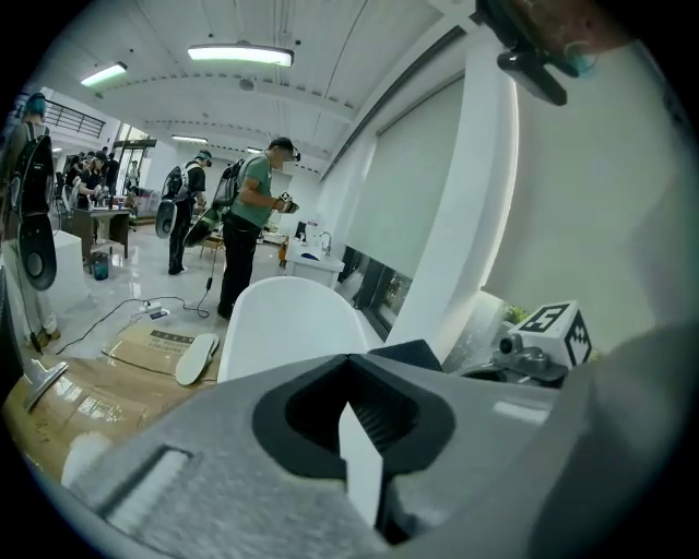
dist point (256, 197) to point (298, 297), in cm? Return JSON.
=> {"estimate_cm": 80.5}
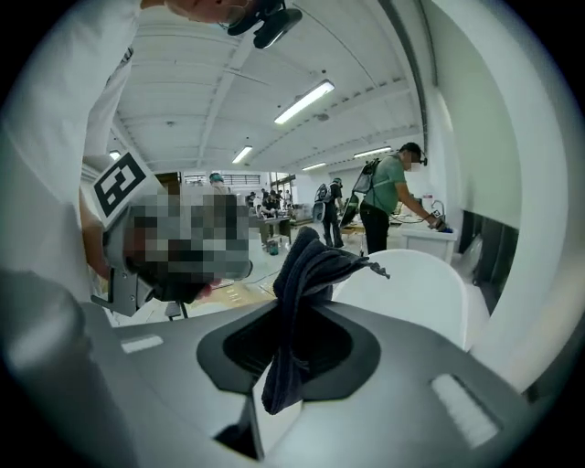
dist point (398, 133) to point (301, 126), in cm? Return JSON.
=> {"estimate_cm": 255.5}
